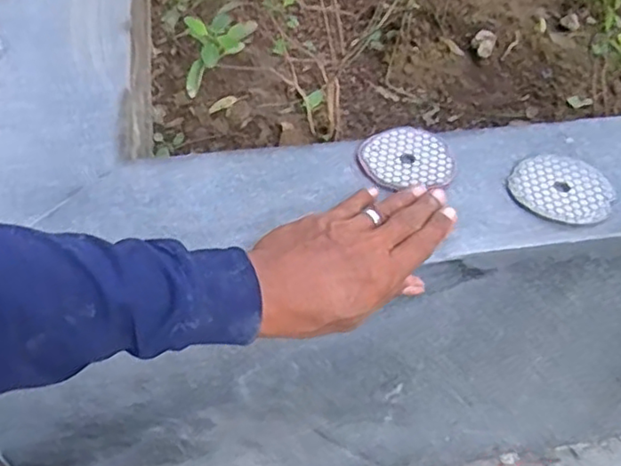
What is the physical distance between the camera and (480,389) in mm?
646

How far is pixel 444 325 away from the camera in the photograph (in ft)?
1.796

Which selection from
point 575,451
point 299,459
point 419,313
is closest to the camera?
point 419,313

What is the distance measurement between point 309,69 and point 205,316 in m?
0.511

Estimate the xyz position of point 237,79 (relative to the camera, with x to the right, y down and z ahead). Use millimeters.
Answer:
(-93, -194, 799)

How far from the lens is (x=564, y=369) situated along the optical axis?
2.114 feet

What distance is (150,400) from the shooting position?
1.819ft

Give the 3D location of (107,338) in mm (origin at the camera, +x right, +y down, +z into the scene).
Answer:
(-115, 60, 358)

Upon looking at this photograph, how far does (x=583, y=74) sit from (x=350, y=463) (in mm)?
567

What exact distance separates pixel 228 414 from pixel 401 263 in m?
0.251

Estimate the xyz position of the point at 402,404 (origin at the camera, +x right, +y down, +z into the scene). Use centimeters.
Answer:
(9.3, 17.2, 63.5)

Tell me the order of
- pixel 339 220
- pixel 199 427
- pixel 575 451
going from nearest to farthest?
1. pixel 339 220
2. pixel 199 427
3. pixel 575 451

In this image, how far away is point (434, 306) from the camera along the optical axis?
1.714 feet

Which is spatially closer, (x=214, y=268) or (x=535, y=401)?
(x=214, y=268)

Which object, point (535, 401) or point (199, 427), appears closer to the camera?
point (199, 427)

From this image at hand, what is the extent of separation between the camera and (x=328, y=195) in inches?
20.66

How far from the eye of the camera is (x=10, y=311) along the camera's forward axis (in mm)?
303

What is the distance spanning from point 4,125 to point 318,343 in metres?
0.348

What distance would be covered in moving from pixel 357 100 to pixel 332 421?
15.25 inches

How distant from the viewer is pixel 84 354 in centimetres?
36.1

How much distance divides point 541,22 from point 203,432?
0.702 m

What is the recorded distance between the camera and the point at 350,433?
662 millimetres

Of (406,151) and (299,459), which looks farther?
(299,459)
